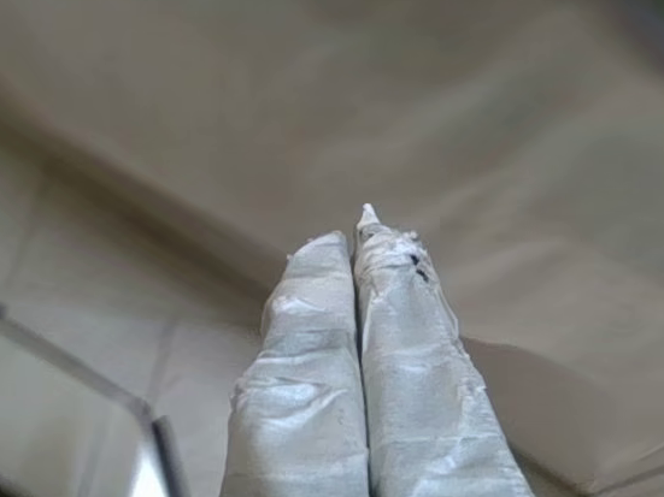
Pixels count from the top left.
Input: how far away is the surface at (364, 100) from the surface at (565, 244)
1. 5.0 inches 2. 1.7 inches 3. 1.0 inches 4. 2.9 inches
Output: 1. 5.0 inches
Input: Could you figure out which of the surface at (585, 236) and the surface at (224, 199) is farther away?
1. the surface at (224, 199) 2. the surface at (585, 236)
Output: 1. the surface at (224, 199)
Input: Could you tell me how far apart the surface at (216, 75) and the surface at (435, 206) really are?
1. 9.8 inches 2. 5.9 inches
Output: 2. 5.9 inches
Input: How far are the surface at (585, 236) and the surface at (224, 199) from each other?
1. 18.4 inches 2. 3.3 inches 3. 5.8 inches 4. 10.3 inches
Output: 4. 10.3 inches
